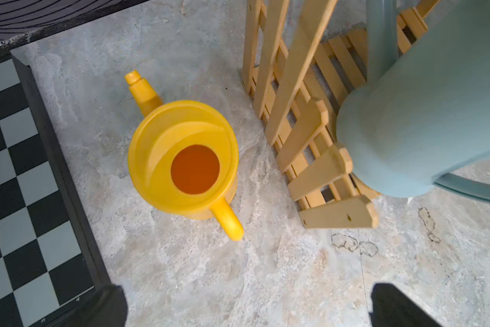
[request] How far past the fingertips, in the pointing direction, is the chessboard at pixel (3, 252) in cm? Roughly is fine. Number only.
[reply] 13
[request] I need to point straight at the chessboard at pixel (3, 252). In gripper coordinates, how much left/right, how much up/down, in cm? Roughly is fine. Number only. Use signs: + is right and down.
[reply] -25, 12
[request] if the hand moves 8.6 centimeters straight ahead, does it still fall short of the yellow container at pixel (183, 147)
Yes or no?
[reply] yes
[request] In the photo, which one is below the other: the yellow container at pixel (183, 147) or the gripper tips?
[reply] the gripper tips
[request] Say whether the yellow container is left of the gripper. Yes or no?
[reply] yes
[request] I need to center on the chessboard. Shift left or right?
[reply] left
